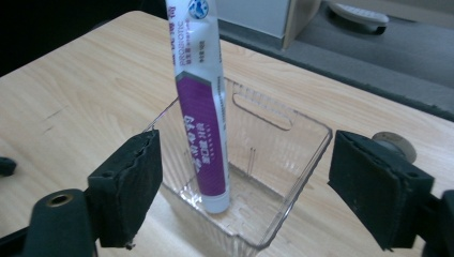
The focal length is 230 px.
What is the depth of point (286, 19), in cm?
131.0
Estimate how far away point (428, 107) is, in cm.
111.2
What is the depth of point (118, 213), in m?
0.06
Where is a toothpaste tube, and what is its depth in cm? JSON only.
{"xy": [191, 13], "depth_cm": 14.4}
